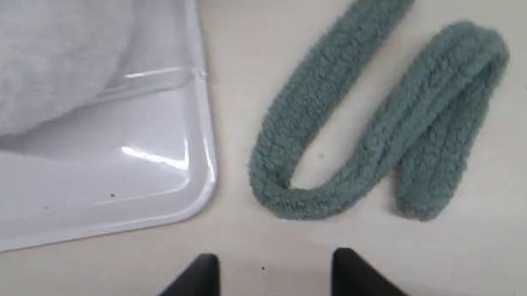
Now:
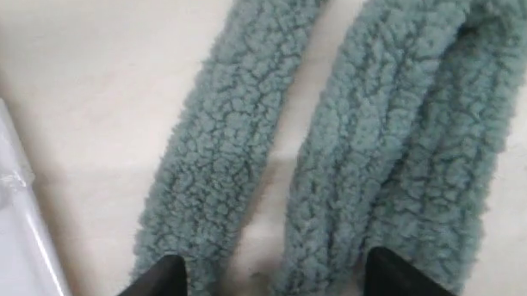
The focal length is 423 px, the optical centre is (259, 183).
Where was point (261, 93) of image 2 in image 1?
[359, 46]
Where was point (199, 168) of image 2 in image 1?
[314, 81]
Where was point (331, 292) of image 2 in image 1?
[374, 164]
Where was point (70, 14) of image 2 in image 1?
out of view
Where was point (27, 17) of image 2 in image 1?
out of view
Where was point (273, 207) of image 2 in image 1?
[344, 119]
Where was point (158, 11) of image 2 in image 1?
out of view
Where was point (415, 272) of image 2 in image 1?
on the gripper
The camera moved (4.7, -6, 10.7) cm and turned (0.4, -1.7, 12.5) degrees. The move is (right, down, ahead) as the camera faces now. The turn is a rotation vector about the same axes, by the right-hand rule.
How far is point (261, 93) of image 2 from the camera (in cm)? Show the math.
In image 1: (359, 46)
Lens distortion: small
With the camera's turn undone = (359, 46) rotated by (-0.4, 1.7, -12.5) degrees = (340, 29)
Shift in x = 340 − 261 = 79 px
Pixels from centre = 340 − 259 = 81 px
Depth = (focal length × move right − pixels from centre × move ahead) ÷ shift = (423 × 4.7 − 81 × 10.7) ÷ 79 = (1988.1 − 866.7) ÷ 79 = 1121.4 ÷ 79 = 14.2 cm
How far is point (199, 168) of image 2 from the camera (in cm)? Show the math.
In image 1: (314, 81)
Lens distortion: small
With the camera's turn undone = (314, 81) rotated by (-0.4, 1.7, -12.5) degrees = (303, 73)
Shift in x = 303 − 199 = 104 px
Pixels from centre = 303 − 259 = 44 px
Depth = (focal length × move right − pixels from centre × move ahead) ÷ shift = (423 × 4.7 − 44 × 10.7) ÷ 104 = (1988.1 − 470.8) ÷ 104 = 1517.3 ÷ 104 = 14.6 cm
